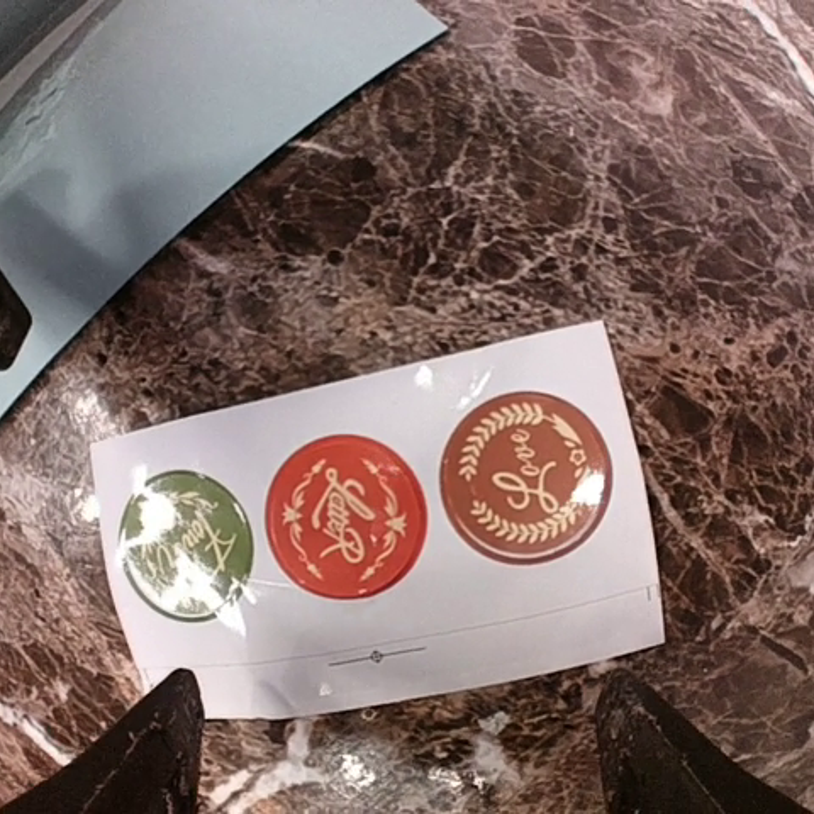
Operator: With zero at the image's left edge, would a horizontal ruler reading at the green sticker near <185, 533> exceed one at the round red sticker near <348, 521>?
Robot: no
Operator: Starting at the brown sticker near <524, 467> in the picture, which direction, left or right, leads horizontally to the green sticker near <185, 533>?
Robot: left
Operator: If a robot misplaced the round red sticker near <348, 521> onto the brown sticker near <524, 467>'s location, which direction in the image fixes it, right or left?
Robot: left
